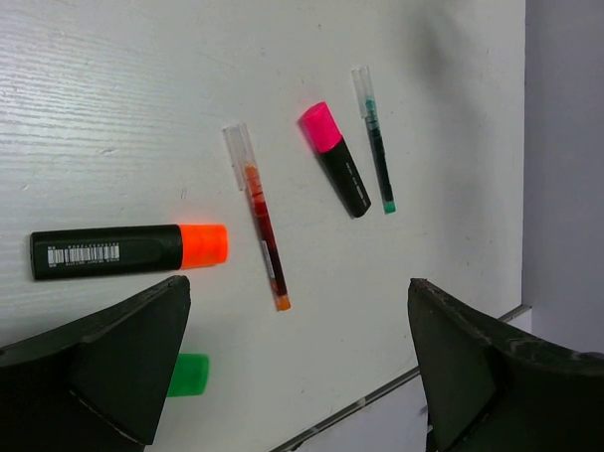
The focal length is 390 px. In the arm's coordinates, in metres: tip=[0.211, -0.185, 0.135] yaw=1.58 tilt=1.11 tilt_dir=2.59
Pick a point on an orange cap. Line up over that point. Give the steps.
Orange cap: pixel (206, 245)
Where the gripper would land: (164, 268)
Error right in the picture ≈ 0.026 m
Error up in the picture ≈ 0.013 m
Picture right, in the arm's axes = (cos(yaw), sin(yaw)) = (cos(1.58), sin(1.58)) = (-0.009, 1.000)
Picture up, in the arm's axes = (-sin(yaw), cos(yaw)) = (-1.000, -0.009)
Move = error right · picture right + error up · picture up = 0.026 · (-0.009, 1.000) + 0.013 · (-1.000, -0.009) = (-0.013, 0.026) m
Target = tip + move = (0.211, -0.185) + (-0.013, 0.026) = (0.198, -0.159) m
Length of the move = √((-0.013)² + 0.026²) = 0.029 m
Lined up before the move (within 0.02 m)? 0.029 ≥ 0.02, so no
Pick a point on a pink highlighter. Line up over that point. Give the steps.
Pink highlighter: pixel (321, 129)
Where the gripper would land: (164, 268)
Error right in the picture ≈ 0.128 m
Error up in the picture ≈ 0.104 m
Picture right, in the arm's axes = (cos(yaw), sin(yaw)) = (cos(1.58), sin(1.58)) = (-0.009, 1.000)
Picture up, in the arm's axes = (-sin(yaw), cos(yaw)) = (-1.000, -0.009)
Move = error right · picture right + error up · picture up = 0.128 · (-0.009, 1.000) + 0.104 · (-1.000, -0.009) = (-0.105, 0.127) m
Target = tip + move = (0.211, -0.185) + (-0.105, 0.127) = (0.106, -0.058) m
Length of the move = √((-0.105)² + 0.127²) = 0.165 m
Lined up before the move (within 0.02 m)? 0.165 ≥ 0.02, so no
